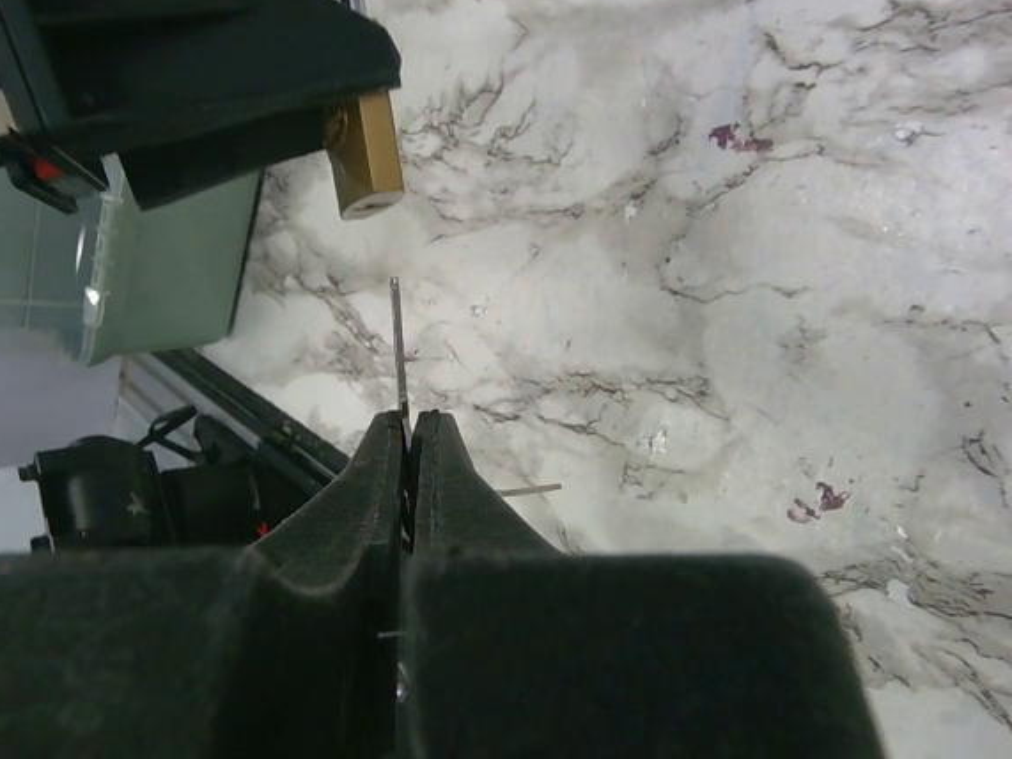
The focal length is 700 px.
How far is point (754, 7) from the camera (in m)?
0.253
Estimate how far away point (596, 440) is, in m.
0.302
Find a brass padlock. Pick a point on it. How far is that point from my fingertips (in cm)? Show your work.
Where the fingertips would meet: pixel (422, 429), depth: about 14.9 cm
Brass padlock: pixel (364, 155), depth: about 18.1 cm
Ahead = object depth - fingertip depth = 18.1 - 14.9 = 3.2 cm
Right of the fingertips: about -1.7 cm
Down from the fingertips: about -6.7 cm
Total distance = sqrt(ahead^2 + right^2 + down^2) = sqrt(3.2^2 + (-1.7)^2 + (-6.7)^2) = 7.6 cm
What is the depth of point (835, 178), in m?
0.234
